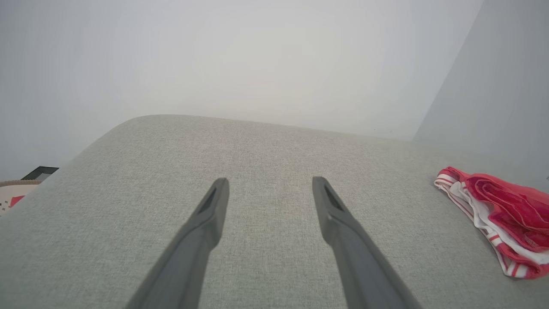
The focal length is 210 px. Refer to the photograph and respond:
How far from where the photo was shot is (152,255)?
0.646 ft

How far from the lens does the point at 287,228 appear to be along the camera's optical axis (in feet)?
0.787

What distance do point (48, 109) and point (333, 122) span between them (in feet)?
3.136

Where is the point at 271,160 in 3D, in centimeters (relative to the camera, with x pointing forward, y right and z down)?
(34.9, -0.4, 2.1)

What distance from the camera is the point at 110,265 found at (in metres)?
0.185

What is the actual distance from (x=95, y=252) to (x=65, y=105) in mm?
734

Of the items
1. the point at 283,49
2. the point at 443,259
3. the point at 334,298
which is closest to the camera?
the point at 334,298

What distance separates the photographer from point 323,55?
62.2 centimetres

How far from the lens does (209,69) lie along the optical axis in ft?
2.063

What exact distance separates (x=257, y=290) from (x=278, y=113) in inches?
22.68

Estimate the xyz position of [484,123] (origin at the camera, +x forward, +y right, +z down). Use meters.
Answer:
(0.700, 0.726, -0.086)

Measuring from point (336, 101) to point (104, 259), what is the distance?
675 mm

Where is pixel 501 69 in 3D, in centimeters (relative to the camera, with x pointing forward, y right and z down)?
(65.7, 75.2, -26.2)

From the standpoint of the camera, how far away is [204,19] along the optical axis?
0.562 meters

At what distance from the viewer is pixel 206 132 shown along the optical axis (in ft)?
1.378

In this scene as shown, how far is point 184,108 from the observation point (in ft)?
2.240

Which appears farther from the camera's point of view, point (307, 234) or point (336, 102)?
point (336, 102)

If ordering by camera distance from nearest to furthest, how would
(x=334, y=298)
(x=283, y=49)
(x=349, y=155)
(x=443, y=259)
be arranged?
1. (x=334, y=298)
2. (x=443, y=259)
3. (x=349, y=155)
4. (x=283, y=49)

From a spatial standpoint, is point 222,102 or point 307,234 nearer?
point 307,234

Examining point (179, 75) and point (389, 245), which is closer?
point (389, 245)

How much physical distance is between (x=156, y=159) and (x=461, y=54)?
885 mm

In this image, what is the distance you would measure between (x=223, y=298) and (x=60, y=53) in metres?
0.818

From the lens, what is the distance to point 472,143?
738 mm
